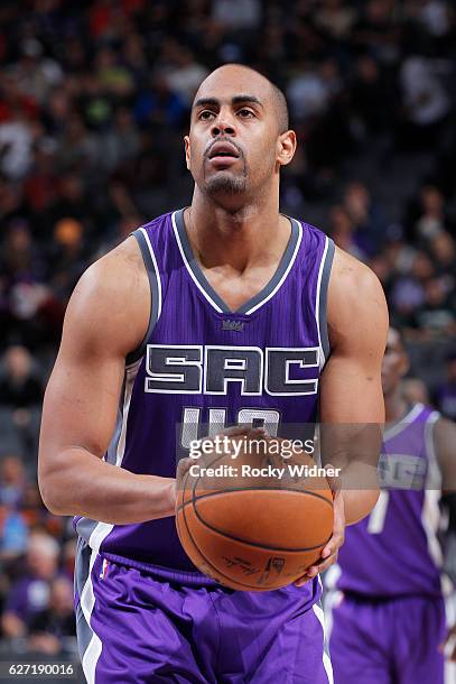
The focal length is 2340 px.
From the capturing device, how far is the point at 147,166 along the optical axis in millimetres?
27853

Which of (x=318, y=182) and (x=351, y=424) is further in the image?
(x=318, y=182)

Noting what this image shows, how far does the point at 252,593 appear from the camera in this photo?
700 centimetres

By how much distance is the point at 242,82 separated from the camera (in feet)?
24.1

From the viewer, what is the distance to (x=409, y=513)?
36.7 ft

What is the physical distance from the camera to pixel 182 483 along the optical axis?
19.7ft

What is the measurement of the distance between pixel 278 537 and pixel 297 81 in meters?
23.0

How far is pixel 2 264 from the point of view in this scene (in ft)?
82.8

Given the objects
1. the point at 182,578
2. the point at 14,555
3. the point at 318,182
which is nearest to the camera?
the point at 182,578

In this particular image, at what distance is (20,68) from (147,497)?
79.4 feet

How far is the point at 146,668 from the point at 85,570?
35.1 inches

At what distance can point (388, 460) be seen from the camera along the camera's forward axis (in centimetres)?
1111

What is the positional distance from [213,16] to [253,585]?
25.9 meters

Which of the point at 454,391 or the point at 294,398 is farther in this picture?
the point at 454,391

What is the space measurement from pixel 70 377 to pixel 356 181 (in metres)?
21.5

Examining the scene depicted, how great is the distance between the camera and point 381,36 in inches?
1165

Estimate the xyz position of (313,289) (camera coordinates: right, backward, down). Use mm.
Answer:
(265, -7292, -162)

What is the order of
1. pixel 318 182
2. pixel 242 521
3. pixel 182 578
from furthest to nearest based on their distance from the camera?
1. pixel 318 182
2. pixel 182 578
3. pixel 242 521

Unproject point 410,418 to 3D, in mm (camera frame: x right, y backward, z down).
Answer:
(878, -11275, 369)

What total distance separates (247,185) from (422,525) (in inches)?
169

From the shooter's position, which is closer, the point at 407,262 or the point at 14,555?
the point at 14,555

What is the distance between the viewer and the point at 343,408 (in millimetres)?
7255

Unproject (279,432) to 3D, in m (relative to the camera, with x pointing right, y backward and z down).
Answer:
(0.16, -7.23, 0.28)
